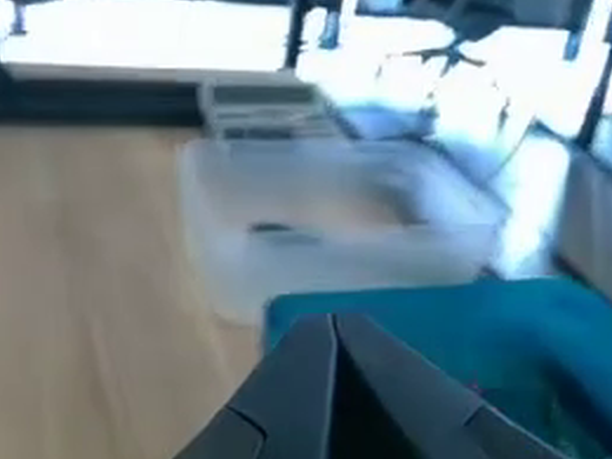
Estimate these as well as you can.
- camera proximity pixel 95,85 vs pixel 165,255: pixel 165,255
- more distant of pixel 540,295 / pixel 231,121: pixel 231,121
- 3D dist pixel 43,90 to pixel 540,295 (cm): 47.4
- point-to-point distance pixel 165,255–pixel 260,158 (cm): 9.6
